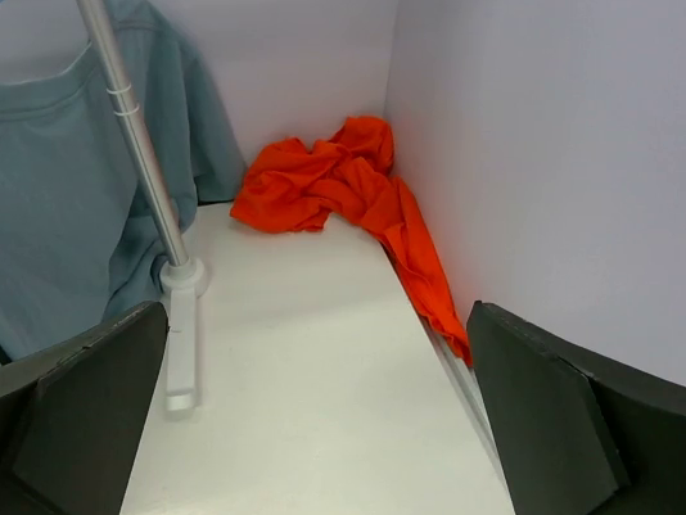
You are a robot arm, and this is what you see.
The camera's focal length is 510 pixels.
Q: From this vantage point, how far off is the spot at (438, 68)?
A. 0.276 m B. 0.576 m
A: B
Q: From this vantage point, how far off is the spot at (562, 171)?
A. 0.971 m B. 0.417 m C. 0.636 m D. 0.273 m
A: B
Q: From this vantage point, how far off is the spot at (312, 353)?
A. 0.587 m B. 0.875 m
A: A
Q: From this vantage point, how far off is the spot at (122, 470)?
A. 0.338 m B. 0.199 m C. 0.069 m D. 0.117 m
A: D
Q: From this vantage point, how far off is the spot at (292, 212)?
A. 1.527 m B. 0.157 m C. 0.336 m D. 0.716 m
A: D
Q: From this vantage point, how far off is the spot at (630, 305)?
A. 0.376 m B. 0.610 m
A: A
